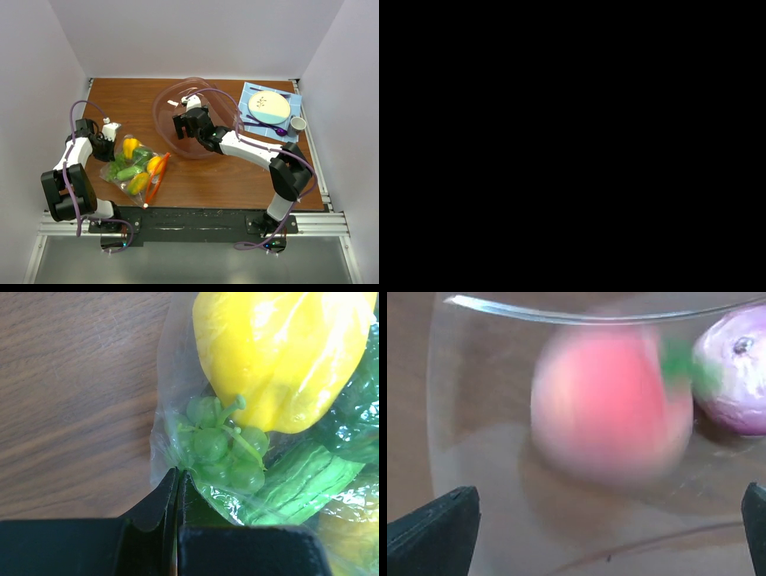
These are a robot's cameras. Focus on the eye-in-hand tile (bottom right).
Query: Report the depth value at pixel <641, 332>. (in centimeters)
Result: 30.2cm, roughly.
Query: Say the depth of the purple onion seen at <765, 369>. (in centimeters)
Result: 22.7cm or so.
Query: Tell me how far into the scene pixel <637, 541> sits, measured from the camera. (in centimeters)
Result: About 27.8cm.
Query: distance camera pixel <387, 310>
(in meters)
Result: 0.318m from the camera.
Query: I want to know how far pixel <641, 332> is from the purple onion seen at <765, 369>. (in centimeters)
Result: Best guess: 9.8cm.
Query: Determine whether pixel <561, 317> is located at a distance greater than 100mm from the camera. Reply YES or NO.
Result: YES
